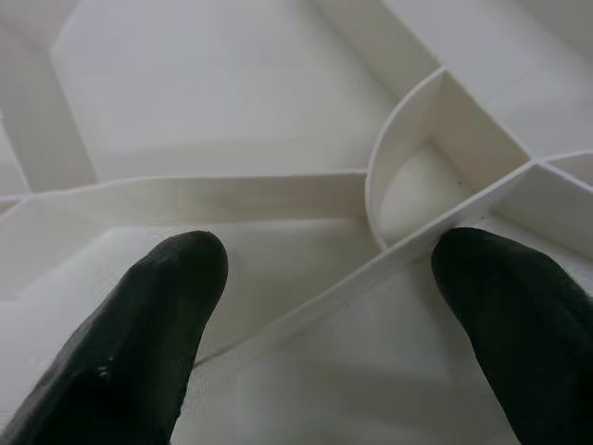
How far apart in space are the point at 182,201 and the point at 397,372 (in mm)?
77

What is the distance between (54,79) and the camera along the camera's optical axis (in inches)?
6.55

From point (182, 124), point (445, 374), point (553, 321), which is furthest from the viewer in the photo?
point (182, 124)

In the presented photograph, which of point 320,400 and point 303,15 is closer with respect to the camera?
point 320,400

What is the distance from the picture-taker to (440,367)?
0.315 ft

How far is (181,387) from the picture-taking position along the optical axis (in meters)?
0.074

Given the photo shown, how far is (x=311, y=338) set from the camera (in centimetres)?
10.5

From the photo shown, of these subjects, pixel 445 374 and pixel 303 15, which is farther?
pixel 303 15

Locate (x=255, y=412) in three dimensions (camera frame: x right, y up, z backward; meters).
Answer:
(-0.013, -0.051, -0.101)

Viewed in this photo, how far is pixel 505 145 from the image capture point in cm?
8.5

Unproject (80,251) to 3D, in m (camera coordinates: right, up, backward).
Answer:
(-0.078, -0.009, -0.131)

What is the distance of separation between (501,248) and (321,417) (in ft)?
0.204

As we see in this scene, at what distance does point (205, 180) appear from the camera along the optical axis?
10.2cm

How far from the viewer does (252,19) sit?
15.2 cm

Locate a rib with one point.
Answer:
[305, 311]

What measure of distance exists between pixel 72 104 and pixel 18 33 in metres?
0.053

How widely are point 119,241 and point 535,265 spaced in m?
0.122

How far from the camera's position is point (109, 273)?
0.127m
